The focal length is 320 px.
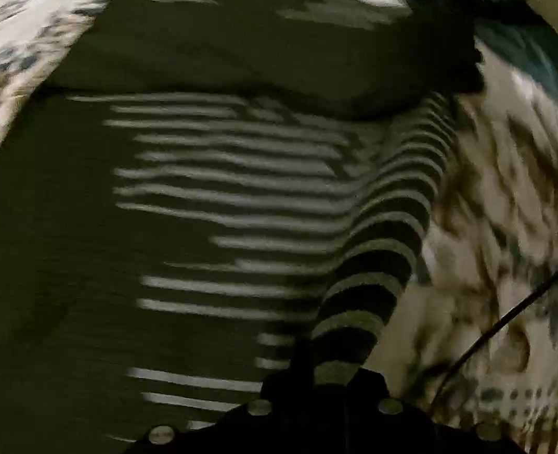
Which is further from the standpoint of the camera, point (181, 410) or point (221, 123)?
point (221, 123)

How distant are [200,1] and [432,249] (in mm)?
378

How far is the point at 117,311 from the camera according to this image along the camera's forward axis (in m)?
0.188

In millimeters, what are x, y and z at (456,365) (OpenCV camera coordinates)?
(141, 110, 210)

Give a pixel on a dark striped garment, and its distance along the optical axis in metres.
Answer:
[193,230], 0.221 metres

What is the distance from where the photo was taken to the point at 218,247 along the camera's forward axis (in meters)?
0.220

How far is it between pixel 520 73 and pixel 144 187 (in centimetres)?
52.5

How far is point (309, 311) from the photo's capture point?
0.692 feet

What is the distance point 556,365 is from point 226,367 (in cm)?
32.7

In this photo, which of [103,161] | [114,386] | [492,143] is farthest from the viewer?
[492,143]

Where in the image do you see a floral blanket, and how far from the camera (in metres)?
(515, 230), 0.265 metres

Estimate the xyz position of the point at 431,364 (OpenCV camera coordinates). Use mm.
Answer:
(116, 105, 208)

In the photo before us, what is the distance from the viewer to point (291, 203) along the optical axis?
238mm

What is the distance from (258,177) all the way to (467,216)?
7.58 inches

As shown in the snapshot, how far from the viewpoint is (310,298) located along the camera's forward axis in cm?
21.4

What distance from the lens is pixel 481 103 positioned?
12.38 inches

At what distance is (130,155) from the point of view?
23.6cm

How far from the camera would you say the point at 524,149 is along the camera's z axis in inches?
11.95

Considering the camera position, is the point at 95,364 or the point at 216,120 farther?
the point at 216,120
